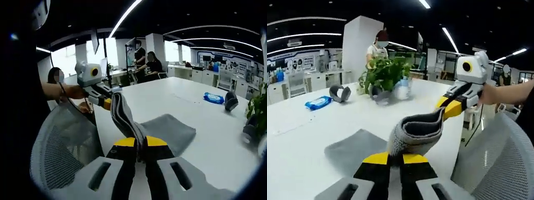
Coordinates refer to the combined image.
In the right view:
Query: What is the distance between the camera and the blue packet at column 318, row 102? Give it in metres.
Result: 0.538 m.
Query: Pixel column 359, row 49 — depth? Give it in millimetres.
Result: 2939 mm.
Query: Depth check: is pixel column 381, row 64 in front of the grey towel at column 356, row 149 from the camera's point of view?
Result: No.
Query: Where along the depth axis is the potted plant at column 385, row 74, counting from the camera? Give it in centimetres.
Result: 68.8 cm.
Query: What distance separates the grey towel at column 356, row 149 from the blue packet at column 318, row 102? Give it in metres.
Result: 0.473 m.
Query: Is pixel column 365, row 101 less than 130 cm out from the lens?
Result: Yes.
